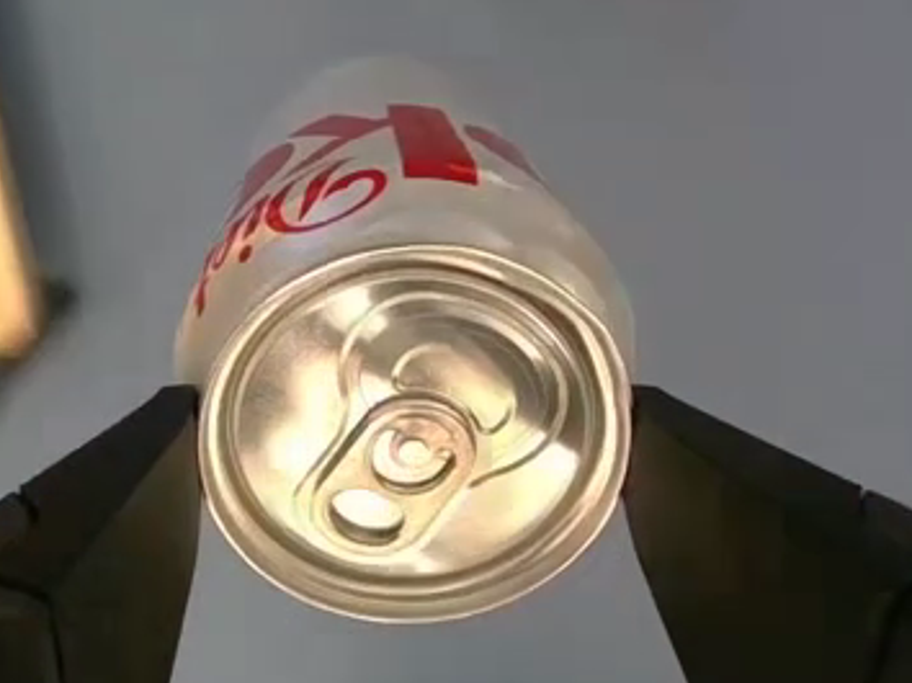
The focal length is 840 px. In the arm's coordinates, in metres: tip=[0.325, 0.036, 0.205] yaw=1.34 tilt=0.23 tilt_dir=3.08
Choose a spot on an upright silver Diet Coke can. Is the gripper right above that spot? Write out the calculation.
Upright silver Diet Coke can: at (410, 416)
Going straight down, the gripper lands at: (412, 426)
Gap right in the picture ≈ -0.001 m
Gap up in the picture ≈ 0.004 m
Picture right, in the arm's axes = (cos(yaw), sin(yaw)) = (cos(1.34), sin(1.34)) = (0.229, 0.973)
Picture up, in the arm's axes = (-sin(yaw), cos(yaw)) = (-0.973, 0.229)
Move = gap right · picture right + gap up · picture up = -0.001 · (0.229, 0.973) + 0.004 · (-0.973, 0.229) = (-0.004, 0.000) m
Target = tip + move = (0.325, 0.036) + (-0.004, 0.000) = (0.321, 0.036) m
Length of the move = √((-0.004)² + 0.000²) = 0.004 m
Lined up (within 0.02 m)? 0.004 < 0.02, so yes
